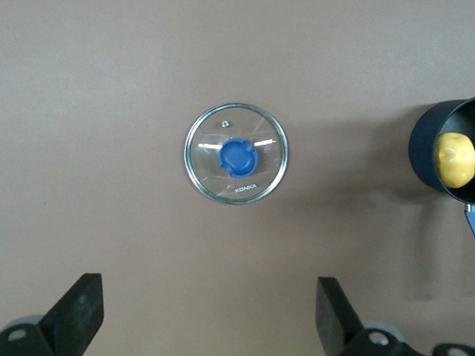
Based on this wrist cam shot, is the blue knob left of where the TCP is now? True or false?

False

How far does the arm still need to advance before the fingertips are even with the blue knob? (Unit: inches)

About 15.9 in

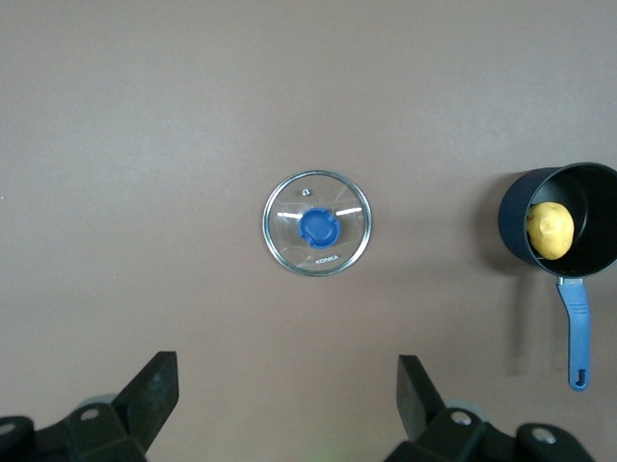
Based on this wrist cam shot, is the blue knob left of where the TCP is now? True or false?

False

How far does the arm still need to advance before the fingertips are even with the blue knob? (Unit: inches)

About 15.4 in

